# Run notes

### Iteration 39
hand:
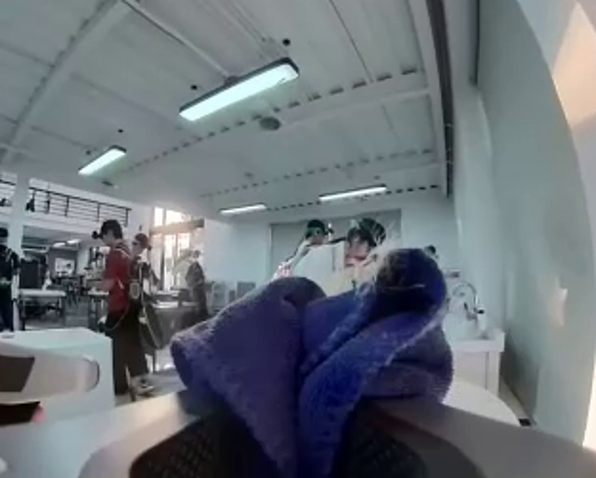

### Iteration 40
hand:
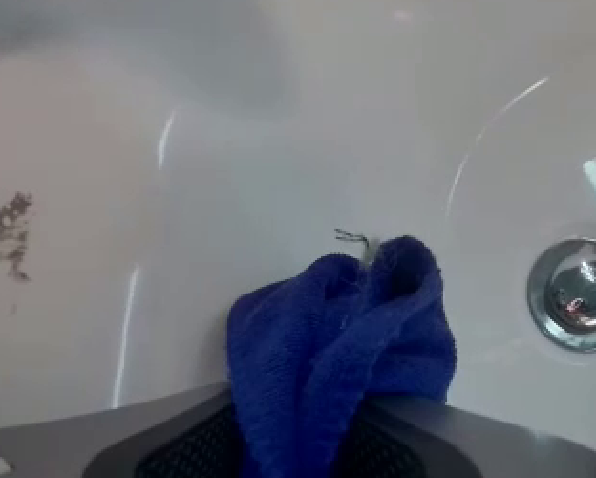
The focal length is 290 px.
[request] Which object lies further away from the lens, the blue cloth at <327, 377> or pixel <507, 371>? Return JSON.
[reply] {"value": "pixel <507, 371>"}
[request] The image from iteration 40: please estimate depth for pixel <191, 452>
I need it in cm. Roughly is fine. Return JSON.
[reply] {"value_cm": 6}
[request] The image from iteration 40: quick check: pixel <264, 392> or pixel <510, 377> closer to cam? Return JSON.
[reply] {"value": "pixel <264, 392>"}
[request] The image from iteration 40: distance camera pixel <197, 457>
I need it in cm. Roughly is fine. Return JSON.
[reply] {"value_cm": 6}
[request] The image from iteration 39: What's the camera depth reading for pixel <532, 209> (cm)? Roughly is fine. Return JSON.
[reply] {"value_cm": 114}
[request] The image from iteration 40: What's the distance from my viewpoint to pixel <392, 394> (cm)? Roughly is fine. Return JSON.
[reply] {"value_cm": 8}
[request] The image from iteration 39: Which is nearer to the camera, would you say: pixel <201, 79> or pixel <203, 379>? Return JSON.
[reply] {"value": "pixel <203, 379>"}
